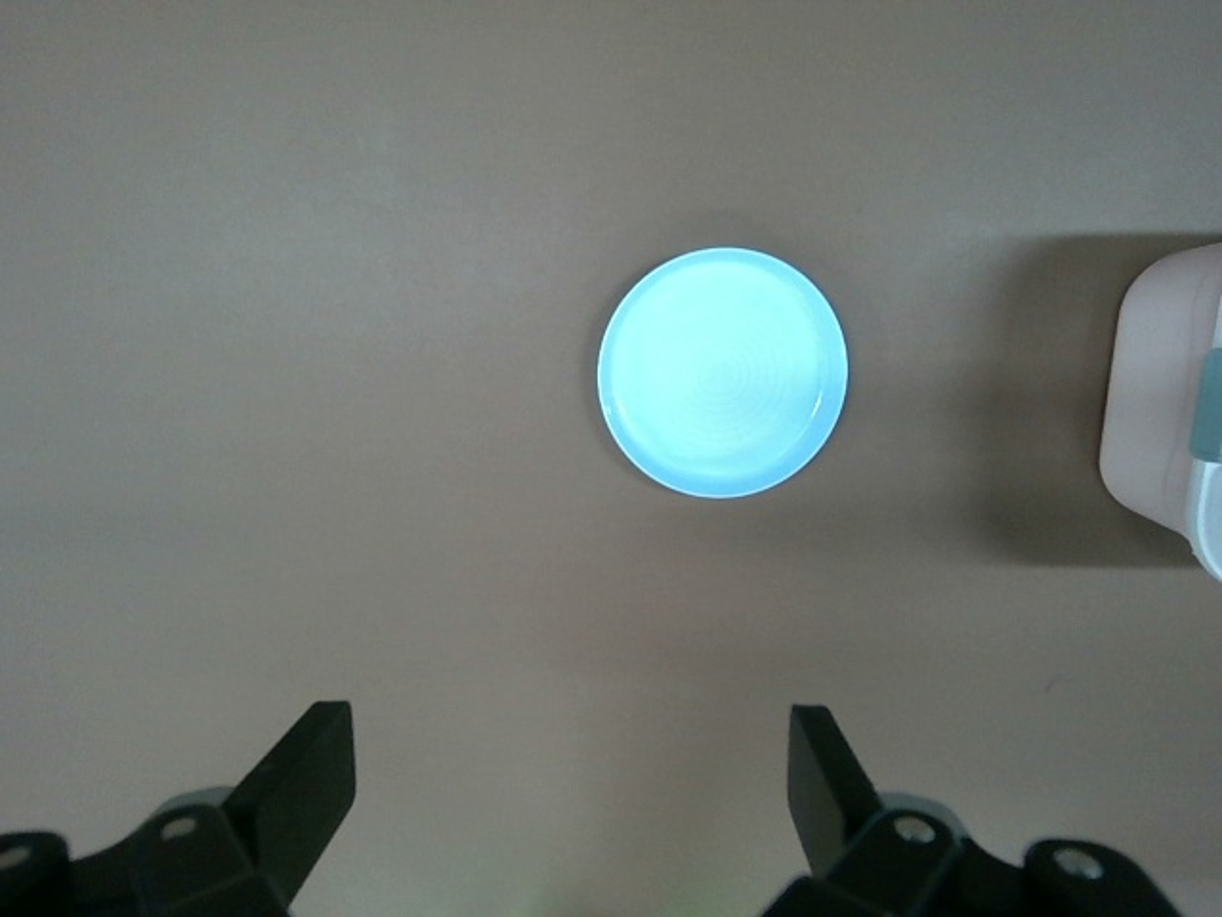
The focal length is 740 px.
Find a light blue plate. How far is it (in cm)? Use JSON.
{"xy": [724, 373], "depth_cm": 56.7}
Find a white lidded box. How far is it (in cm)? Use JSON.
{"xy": [1165, 409], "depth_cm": 48.2}
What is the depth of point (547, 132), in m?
0.54
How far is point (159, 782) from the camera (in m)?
0.65
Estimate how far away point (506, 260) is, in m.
0.56
